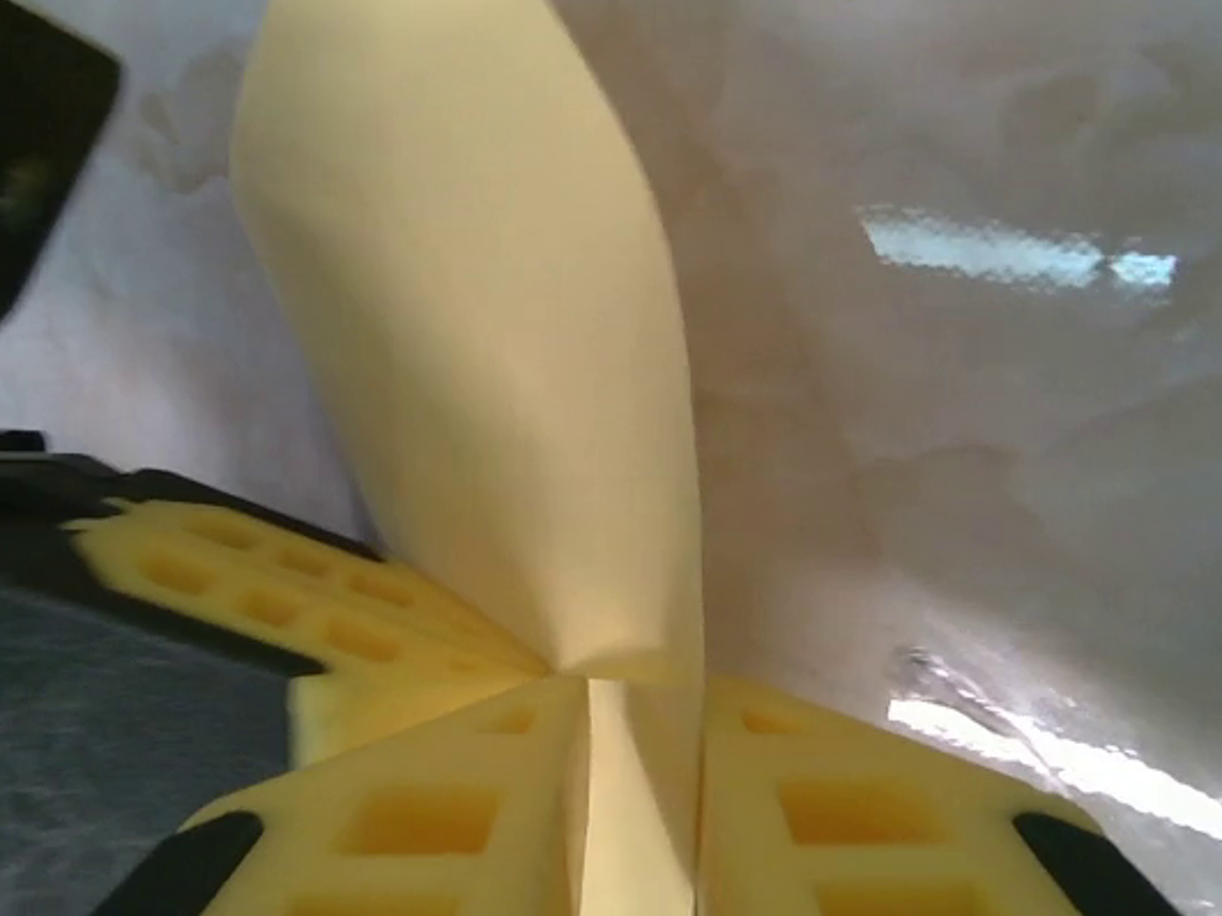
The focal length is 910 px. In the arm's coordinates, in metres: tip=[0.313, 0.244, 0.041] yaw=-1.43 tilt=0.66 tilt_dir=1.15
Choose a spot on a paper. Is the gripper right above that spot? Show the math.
Paper: pixel (443, 194)
Spot straight below the gripper: (775, 614)
Error right in the image ~ -0.048 m
Error up in the image ~ 0.057 m
Image right, in the arm's axes = (cos(yaw), sin(yaw)) = (cos(-1.43), sin(-1.43)) = (0.140, -0.990)
Image up, in the arm's axes = (-sin(yaw), cos(yaw)) = (0.990, 0.140)
Move = error right * image right + error up * image up = -0.048 * (0.140, -0.990) + 0.057 * (0.990, 0.140) = (0.050, 0.056) m
Goal = tip + move = (0.313, 0.244) + (0.050, 0.056) = (0.363, 0.300) m
Length of the move = sqrt(0.050**2 + 0.056**2) = 0.075 m
Lined up (within 0.02 m)? 0.075 >= 0.02, so no
